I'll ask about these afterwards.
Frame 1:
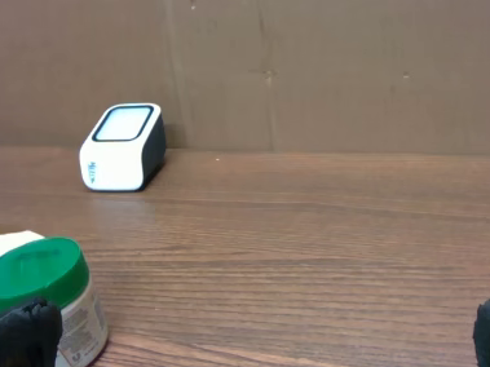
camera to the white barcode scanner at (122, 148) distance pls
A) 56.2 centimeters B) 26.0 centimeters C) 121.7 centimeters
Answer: A
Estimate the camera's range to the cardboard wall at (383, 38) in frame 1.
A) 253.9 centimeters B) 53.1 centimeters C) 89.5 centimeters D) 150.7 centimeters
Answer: B
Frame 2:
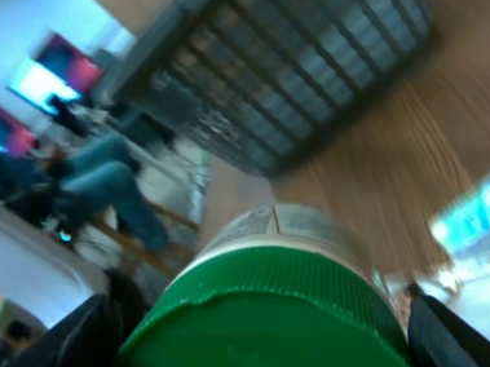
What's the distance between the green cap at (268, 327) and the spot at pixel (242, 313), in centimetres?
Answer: 0.5 centimeters.
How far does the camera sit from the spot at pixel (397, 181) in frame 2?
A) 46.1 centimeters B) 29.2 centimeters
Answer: A
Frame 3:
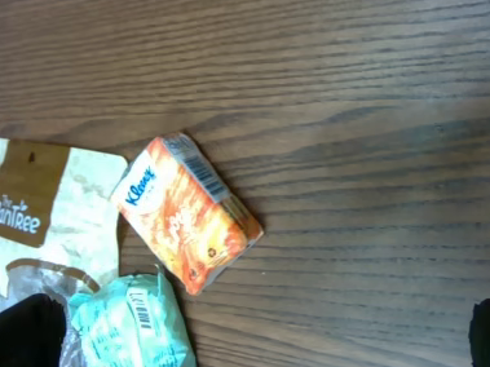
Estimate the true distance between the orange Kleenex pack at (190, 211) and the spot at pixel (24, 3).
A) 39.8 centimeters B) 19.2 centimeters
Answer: B
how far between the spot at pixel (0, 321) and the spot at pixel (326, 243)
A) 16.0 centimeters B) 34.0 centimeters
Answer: A
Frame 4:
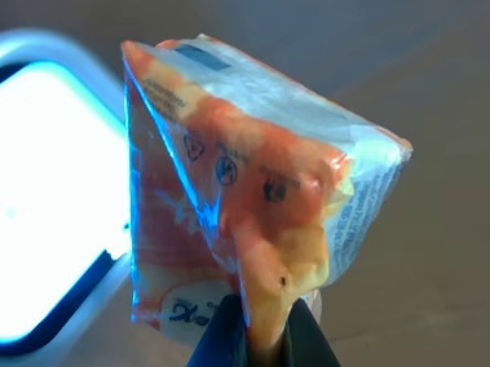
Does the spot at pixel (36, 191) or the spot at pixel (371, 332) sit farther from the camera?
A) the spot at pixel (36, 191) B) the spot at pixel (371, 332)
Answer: B
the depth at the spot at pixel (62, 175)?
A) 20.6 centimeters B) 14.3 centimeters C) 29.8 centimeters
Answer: B
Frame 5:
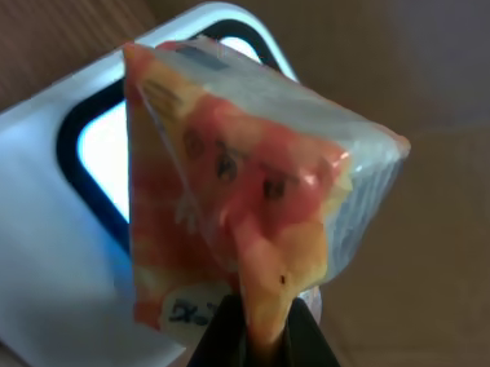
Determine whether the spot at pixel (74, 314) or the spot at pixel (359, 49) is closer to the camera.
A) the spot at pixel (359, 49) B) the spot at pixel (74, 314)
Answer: B
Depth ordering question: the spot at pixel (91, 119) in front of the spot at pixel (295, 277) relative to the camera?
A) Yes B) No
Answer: B
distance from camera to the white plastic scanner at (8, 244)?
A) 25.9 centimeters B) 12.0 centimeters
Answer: B
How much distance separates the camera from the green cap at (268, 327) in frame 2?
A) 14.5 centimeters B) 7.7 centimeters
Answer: B
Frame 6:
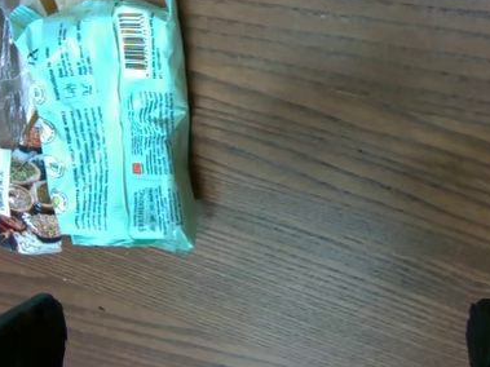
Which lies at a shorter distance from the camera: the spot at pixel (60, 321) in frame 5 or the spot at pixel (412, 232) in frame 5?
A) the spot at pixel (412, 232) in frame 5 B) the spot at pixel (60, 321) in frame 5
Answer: B
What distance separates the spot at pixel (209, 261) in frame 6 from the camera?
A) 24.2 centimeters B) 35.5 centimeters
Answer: A
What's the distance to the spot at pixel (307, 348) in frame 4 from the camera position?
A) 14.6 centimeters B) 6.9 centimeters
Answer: B
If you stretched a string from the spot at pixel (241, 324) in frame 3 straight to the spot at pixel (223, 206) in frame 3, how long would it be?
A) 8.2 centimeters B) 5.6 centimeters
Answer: A
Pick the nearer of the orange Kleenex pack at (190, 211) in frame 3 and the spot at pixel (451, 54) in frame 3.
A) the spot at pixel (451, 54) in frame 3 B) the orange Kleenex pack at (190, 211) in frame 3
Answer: A
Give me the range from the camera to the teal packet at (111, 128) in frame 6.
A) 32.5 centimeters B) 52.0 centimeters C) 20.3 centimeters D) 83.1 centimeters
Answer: C
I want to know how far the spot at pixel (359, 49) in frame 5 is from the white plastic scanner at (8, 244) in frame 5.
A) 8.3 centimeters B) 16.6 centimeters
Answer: B
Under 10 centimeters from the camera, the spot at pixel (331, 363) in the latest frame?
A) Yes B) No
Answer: B
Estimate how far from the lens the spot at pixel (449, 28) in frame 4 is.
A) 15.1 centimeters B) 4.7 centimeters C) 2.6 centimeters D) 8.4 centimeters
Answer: A
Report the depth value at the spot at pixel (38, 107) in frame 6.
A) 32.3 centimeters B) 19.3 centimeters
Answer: B
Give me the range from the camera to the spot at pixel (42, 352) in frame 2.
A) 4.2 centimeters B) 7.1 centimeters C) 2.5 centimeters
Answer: B
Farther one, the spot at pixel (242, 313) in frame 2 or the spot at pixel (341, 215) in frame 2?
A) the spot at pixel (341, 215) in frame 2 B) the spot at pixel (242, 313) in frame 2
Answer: A
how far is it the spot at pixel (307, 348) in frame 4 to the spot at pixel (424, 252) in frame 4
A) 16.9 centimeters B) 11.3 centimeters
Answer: A
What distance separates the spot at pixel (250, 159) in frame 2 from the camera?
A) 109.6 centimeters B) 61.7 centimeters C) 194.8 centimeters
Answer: B
